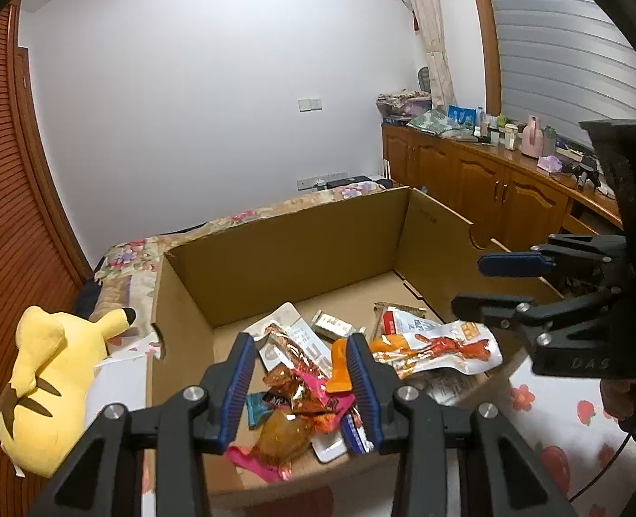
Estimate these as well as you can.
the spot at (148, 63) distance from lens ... 3.9 ft.
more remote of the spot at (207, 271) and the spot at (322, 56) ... The spot at (322, 56).
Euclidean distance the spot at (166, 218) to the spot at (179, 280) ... 6.0 ft.
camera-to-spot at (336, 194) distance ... 4.4 ft.
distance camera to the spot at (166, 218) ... 5.9 ft.
